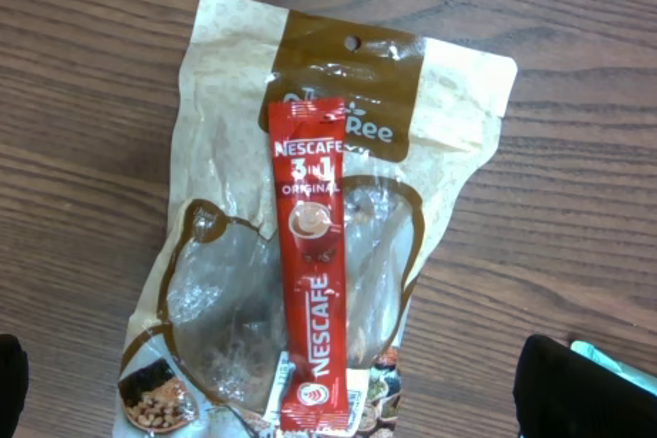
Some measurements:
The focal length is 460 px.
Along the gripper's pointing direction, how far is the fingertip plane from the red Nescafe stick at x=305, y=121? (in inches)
4.9

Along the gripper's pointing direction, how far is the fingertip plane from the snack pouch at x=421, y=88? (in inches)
5.8

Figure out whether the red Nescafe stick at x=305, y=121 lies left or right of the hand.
right

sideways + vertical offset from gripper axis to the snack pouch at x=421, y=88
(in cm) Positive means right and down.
[7.5, -2.3]

